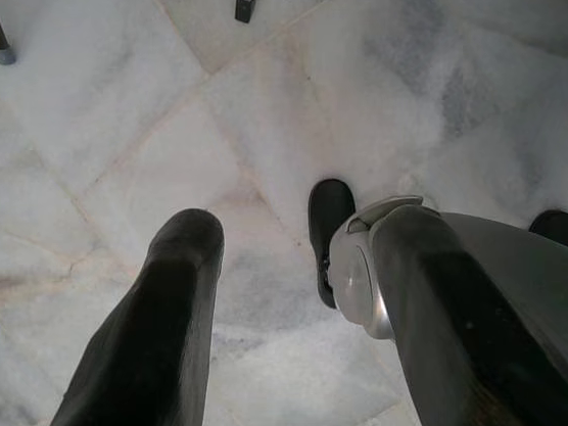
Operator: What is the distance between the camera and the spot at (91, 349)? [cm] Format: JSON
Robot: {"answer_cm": 6.4}
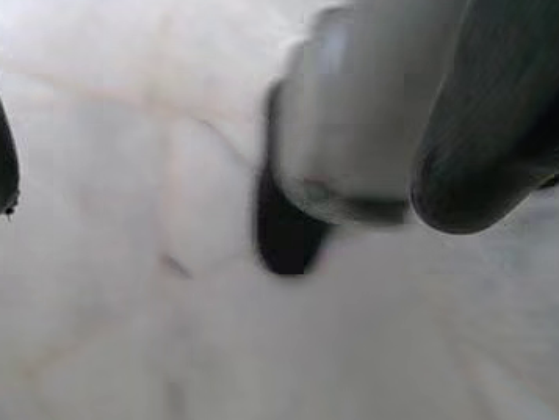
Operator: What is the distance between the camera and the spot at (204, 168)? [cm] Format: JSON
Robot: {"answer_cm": 59.7}
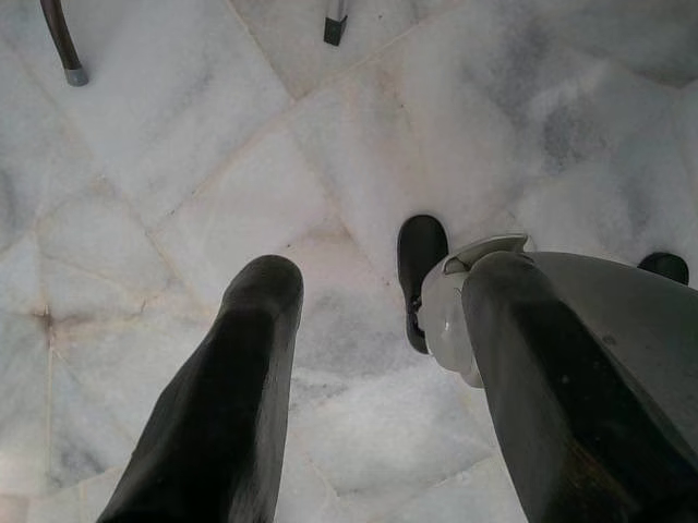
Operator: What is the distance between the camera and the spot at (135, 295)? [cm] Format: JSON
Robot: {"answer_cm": 62.9}
